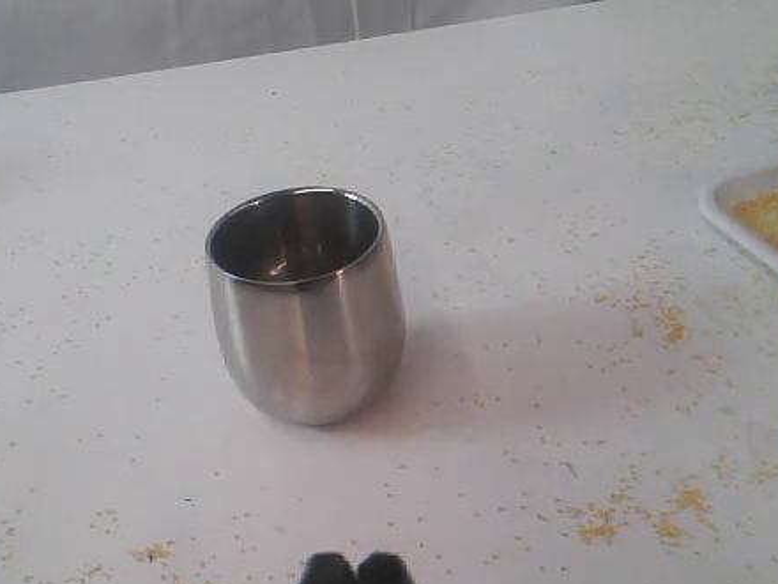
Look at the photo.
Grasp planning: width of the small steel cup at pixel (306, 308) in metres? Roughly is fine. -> 0.07
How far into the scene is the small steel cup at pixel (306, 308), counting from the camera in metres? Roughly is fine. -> 0.31
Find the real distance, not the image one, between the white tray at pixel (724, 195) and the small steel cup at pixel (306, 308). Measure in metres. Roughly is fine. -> 0.25
